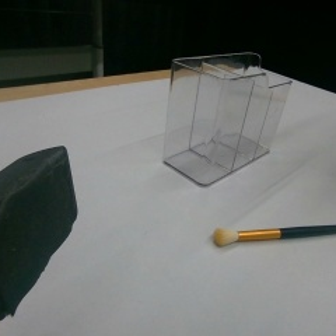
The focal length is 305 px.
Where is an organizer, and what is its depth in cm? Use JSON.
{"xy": [223, 115], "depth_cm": 25.1}
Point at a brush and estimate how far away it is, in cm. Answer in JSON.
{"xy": [299, 231], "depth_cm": 24.2}
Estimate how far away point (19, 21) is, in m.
1.484
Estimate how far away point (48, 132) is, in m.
0.324
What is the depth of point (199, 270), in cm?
20.2
